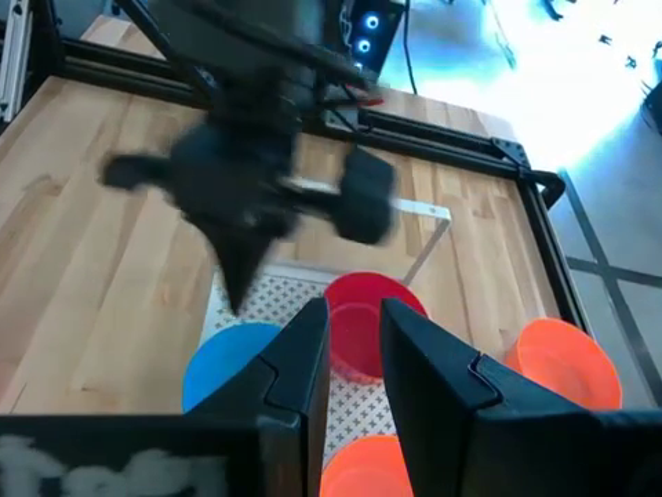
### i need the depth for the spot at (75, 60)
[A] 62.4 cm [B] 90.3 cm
[A] 62.4 cm

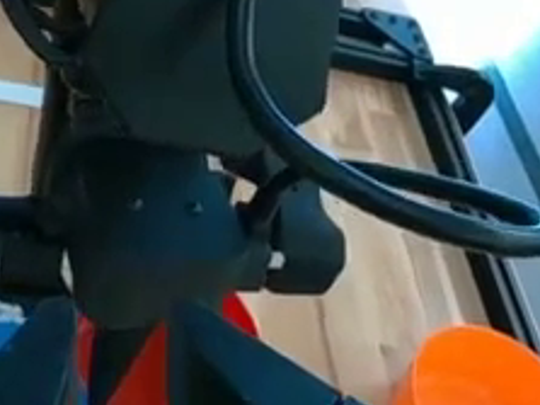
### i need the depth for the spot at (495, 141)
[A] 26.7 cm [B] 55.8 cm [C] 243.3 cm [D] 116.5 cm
[C] 243.3 cm

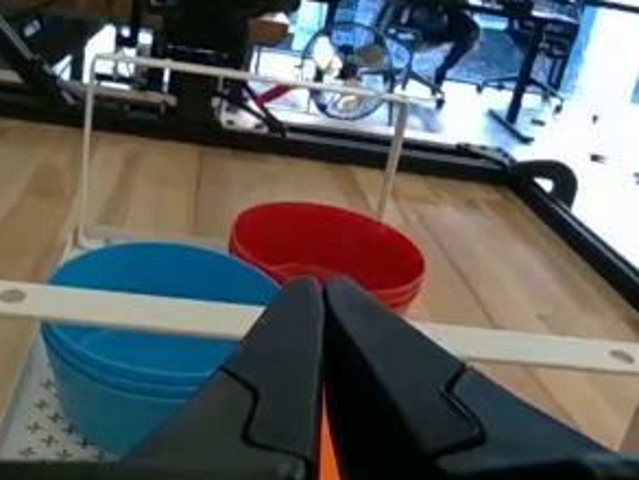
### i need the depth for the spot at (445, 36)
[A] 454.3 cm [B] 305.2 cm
[A] 454.3 cm

